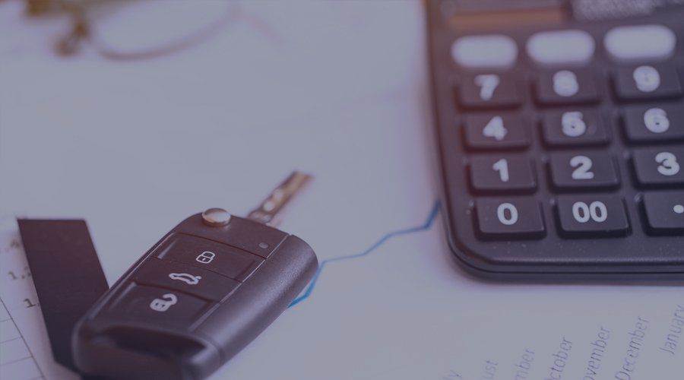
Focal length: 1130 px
Prompt: Determine the length of the double zero key at (591, 216).
Response: Around 1.6 centimetres

Prompt: Find the depth of the double zero key at (591, 216).
Response: Around 26.4 centimetres

